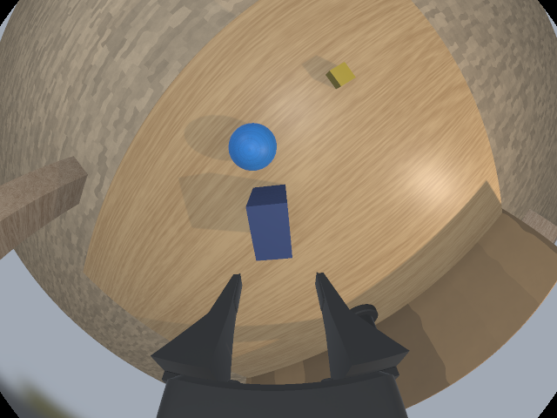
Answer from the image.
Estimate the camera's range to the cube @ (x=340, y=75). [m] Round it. 0.22 m, roughly.
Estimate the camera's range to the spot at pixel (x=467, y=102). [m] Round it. 0.24 m, roughly.
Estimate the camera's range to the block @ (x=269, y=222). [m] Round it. 0.25 m, roughly.
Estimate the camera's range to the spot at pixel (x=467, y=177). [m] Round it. 0.30 m, roughly.
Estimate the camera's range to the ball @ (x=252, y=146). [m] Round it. 0.23 m, roughly.
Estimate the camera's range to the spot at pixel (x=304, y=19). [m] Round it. 0.21 m, roughly.
